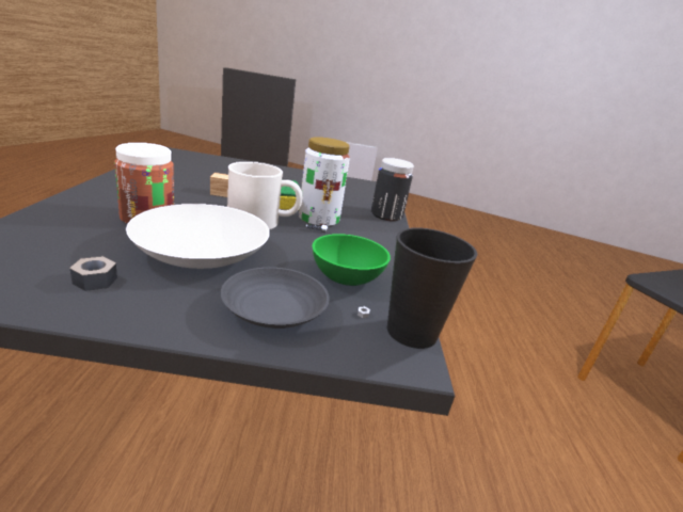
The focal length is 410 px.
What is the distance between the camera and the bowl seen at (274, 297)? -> About 0.487 m.
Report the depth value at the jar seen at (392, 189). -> About 0.764 m.
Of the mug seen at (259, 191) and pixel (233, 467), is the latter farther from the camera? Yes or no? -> Yes.
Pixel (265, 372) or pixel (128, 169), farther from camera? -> Pixel (128, 169).
